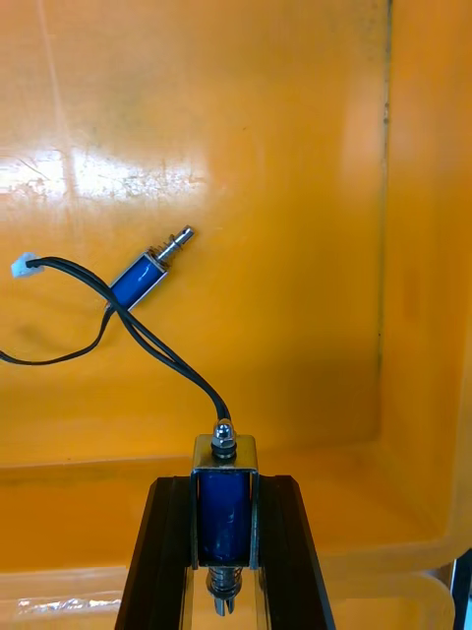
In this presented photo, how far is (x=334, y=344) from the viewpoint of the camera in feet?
0.685

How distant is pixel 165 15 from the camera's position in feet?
0.548

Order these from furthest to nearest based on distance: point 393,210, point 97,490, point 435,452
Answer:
1. point 97,490
2. point 393,210
3. point 435,452

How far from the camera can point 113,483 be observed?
8.35 inches

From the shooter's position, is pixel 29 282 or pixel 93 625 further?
pixel 93 625

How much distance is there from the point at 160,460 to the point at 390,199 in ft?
0.616

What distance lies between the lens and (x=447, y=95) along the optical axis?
139 millimetres

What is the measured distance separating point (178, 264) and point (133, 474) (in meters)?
0.122

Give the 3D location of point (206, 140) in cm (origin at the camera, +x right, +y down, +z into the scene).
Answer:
(-0.9, -7.7, 18.0)

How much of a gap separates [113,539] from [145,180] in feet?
0.554

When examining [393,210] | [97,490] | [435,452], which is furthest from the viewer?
[97,490]

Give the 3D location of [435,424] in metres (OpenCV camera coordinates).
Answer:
(0.089, 0.051, 0.164)

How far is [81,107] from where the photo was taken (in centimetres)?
17.5

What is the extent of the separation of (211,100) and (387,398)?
0.177 metres

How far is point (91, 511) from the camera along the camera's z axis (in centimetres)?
19.5

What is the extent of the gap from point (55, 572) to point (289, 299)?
16.4 cm

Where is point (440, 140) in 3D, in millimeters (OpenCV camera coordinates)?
(81, -63, 146)

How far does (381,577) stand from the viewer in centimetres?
16.8

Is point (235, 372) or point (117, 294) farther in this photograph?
point (235, 372)

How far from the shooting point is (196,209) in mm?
189

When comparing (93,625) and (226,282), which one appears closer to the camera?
(226,282)

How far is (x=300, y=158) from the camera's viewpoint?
183 millimetres

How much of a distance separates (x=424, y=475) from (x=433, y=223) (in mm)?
113
